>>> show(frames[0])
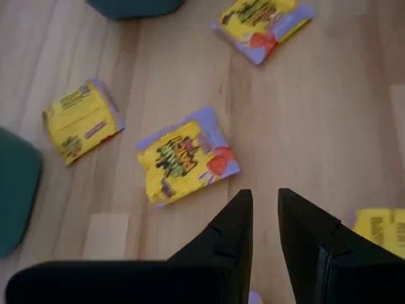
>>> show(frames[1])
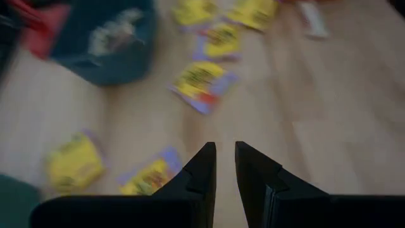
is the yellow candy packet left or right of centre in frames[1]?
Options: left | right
left
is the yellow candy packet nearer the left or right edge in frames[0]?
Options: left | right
left
